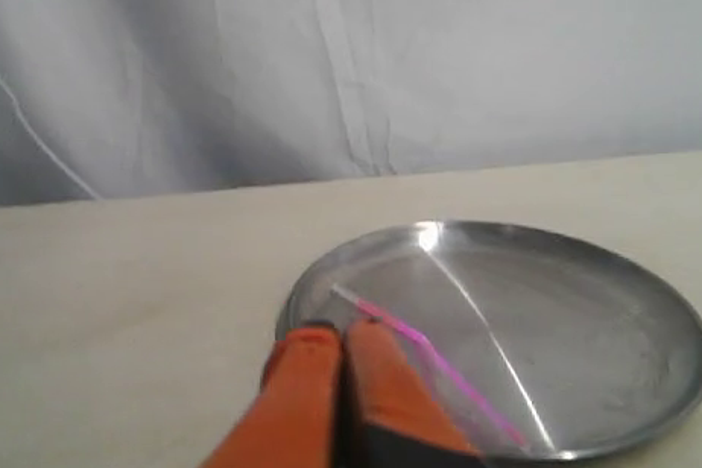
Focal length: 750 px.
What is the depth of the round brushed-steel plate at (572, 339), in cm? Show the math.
True span ≈ 24.7 cm
Edge pixels: (353, 241), (676, 423)
Span in pixels = √((676 - 353)² + (423 - 241)²) = 371 px
Depth = focal length · true span / span in pixels = 750 · 24.7 / 371 = 49.9 cm
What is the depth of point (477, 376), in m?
0.433
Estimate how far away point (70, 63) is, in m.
0.671
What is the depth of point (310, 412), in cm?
8.6
